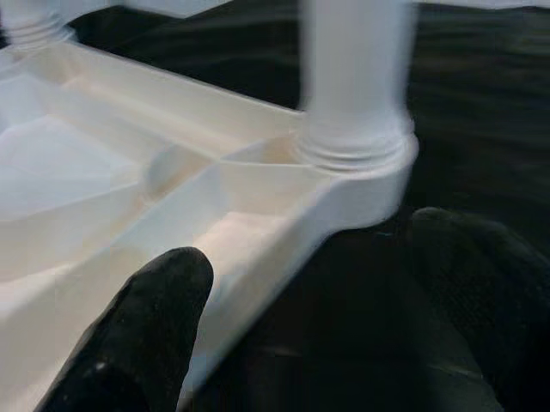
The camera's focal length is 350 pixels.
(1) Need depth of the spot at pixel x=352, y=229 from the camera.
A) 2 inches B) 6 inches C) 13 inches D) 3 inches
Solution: B)
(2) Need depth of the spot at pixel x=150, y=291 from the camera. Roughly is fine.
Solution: 3 inches
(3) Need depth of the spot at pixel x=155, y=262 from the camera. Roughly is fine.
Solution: 3 inches
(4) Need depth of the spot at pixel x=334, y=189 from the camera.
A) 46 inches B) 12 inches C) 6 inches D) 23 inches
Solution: C)
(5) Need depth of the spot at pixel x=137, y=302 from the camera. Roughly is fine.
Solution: 3 inches
